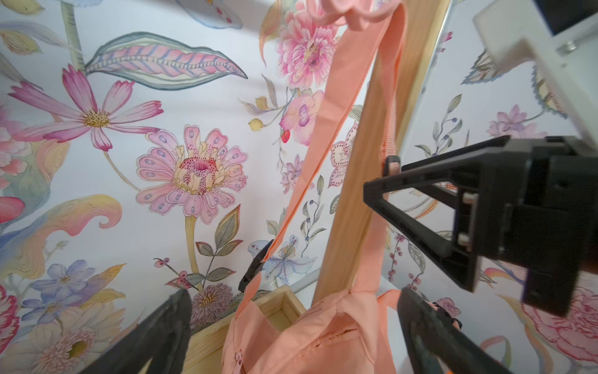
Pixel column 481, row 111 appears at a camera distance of 434mm.
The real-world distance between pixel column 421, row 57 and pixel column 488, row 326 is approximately 584mm.
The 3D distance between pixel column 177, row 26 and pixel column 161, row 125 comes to 104mm.
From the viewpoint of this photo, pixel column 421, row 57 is 177mm away.
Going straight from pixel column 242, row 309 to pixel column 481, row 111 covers 567mm.
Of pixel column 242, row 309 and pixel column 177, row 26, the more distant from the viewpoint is pixel column 242, row 309.
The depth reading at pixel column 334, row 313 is 241mm.
